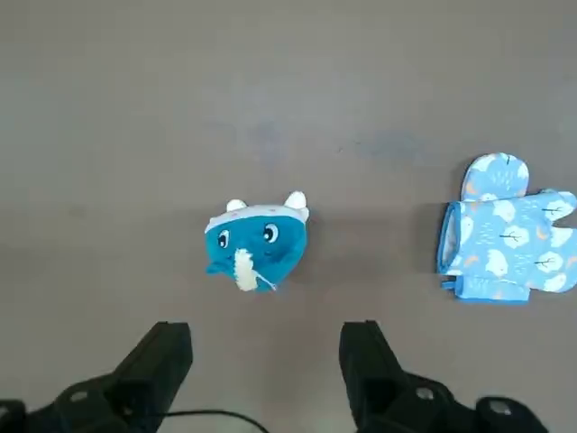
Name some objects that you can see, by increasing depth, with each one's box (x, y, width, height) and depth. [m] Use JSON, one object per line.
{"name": "blue plush toy", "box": [205, 191, 104, 100], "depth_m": 0.433}
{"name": "blue oven mitt", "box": [437, 189, 140, 113], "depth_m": 0.570}
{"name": "blue oven mitt", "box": [442, 152, 87, 150], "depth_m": 0.573}

